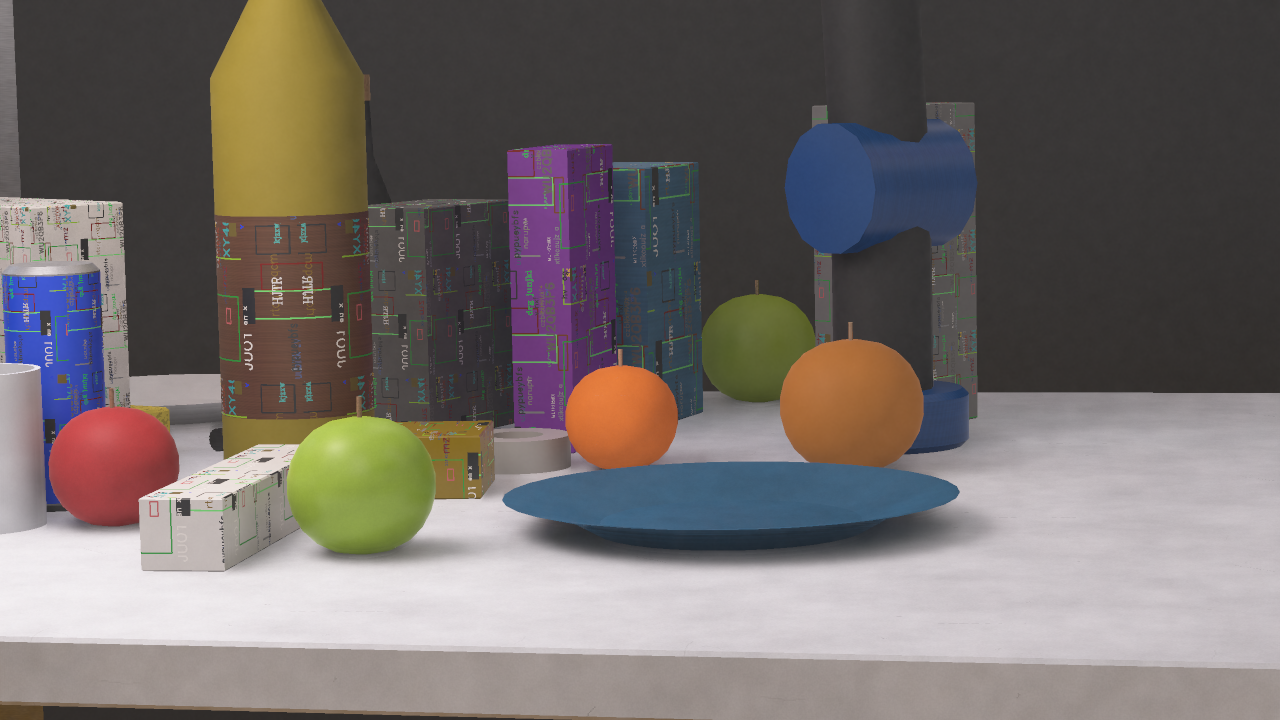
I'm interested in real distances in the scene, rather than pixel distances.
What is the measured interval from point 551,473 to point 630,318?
21.2 centimetres

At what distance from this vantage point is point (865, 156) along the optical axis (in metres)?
1.767

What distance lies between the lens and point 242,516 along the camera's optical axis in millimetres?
1461

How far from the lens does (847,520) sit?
1523 millimetres

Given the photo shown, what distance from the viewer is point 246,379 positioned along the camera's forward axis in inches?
67.00

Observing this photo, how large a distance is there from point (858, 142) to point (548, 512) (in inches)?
14.66

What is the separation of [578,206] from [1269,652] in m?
0.726

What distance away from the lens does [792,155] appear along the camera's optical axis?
1816 mm

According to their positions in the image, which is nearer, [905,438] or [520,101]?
[905,438]

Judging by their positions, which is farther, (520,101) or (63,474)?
(520,101)

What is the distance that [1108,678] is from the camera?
1.188 metres

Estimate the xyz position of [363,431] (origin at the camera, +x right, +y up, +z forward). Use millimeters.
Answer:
(-134, -35, 1455)

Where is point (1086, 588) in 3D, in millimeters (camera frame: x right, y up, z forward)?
(200, -102, 1343)

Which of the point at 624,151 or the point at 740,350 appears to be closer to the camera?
the point at 740,350

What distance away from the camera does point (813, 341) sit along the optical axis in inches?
80.74

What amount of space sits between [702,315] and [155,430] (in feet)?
2.535

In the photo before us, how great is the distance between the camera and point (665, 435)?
1.731 metres
